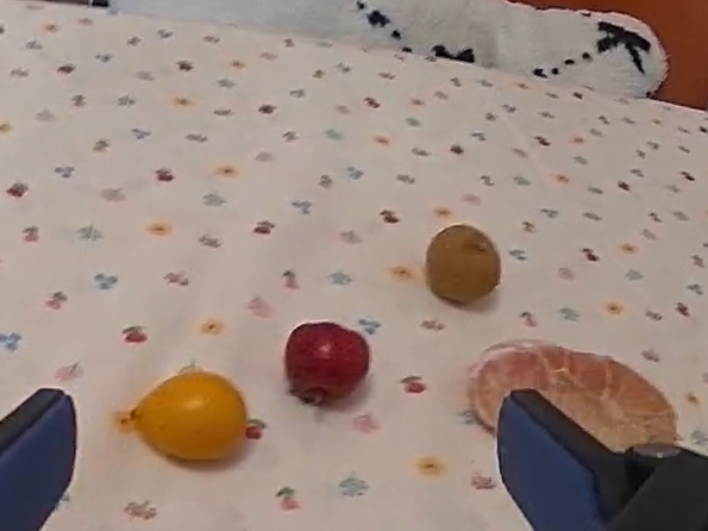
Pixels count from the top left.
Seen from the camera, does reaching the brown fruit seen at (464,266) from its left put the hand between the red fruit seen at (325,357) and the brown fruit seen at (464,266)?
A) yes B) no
A
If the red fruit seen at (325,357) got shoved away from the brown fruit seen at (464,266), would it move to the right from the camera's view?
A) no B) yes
A
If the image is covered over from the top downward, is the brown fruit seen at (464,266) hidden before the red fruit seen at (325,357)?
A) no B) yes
B
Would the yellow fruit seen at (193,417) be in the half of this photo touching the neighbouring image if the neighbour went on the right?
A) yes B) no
B
